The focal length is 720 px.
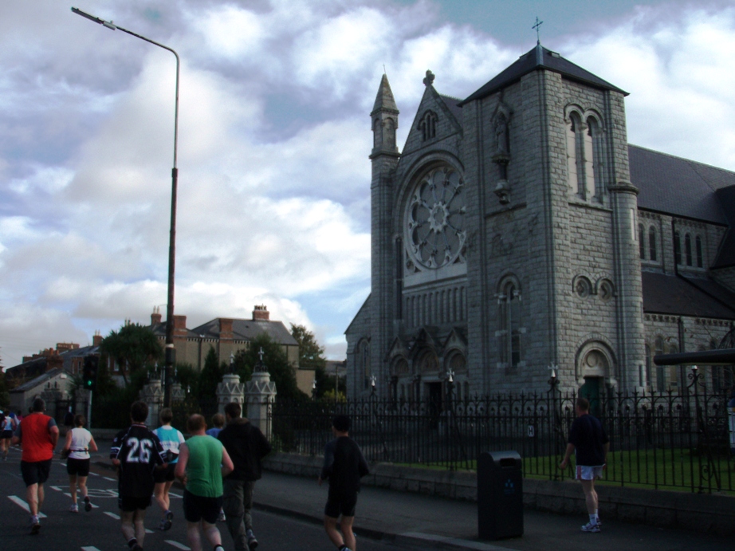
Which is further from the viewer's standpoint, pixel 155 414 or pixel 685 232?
pixel 685 232

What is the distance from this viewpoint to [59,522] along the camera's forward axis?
36.4ft

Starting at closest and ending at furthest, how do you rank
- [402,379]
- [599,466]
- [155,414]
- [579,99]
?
[599,466] → [155,414] → [579,99] → [402,379]

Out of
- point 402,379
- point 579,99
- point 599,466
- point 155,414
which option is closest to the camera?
point 599,466

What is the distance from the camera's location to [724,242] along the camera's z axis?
144 ft

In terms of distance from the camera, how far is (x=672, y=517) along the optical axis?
10.0 meters

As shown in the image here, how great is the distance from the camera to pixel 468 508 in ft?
41.1

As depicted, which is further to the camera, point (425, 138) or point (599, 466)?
point (425, 138)

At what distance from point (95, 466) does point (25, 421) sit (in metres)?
13.1

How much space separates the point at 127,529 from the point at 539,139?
2705 centimetres

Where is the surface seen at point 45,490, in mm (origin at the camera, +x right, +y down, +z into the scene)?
(-6826, 4556, 15320)

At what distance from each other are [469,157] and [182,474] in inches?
1170

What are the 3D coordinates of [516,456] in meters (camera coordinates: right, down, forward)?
(2.06, 2.51, 10.03)

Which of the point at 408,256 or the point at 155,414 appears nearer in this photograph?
the point at 155,414

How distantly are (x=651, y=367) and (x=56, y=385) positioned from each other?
55.1 metres

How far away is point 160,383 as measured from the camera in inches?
1136

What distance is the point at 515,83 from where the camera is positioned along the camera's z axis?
111 ft

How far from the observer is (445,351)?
37188 millimetres

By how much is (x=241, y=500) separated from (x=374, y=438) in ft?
28.1

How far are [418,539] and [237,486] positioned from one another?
267 centimetres

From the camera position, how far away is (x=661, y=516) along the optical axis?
10180mm

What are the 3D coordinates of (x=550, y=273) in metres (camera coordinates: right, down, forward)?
(7.74, -0.10, 30.62)

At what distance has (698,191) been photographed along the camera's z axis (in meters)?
46.1
